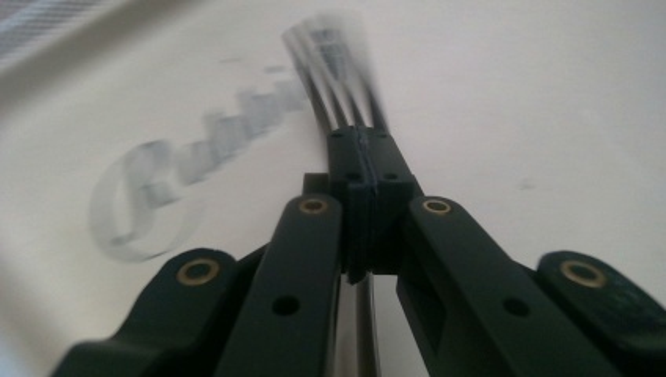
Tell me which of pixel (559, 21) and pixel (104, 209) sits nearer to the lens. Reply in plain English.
That's pixel (104, 209).

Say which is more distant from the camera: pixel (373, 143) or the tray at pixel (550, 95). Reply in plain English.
The tray at pixel (550, 95) is the farther one.

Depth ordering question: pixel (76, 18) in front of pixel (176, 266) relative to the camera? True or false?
False

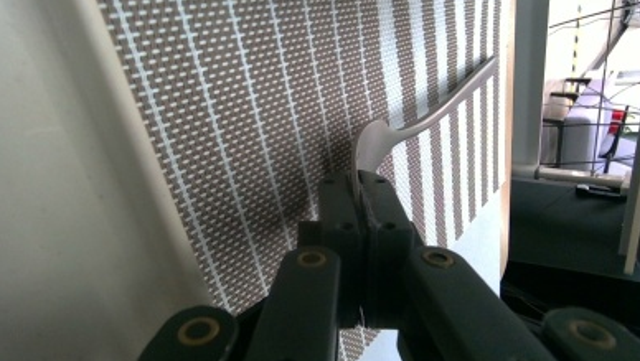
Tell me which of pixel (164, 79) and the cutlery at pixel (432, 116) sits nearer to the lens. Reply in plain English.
That's pixel (164, 79).

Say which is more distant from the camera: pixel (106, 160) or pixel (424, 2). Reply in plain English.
Pixel (424, 2) is the farther one.

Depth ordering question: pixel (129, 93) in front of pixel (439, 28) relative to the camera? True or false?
True

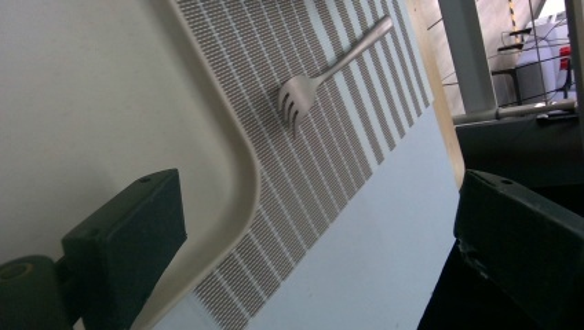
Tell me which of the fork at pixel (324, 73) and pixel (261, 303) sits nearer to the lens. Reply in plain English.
That's pixel (261, 303).

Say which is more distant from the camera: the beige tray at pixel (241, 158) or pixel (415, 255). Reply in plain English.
Pixel (415, 255) is the farther one.

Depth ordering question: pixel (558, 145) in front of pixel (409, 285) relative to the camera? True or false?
False

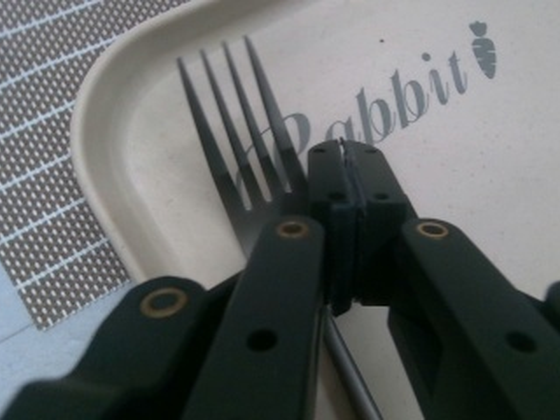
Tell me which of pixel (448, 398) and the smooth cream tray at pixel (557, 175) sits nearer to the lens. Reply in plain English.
That's pixel (448, 398).

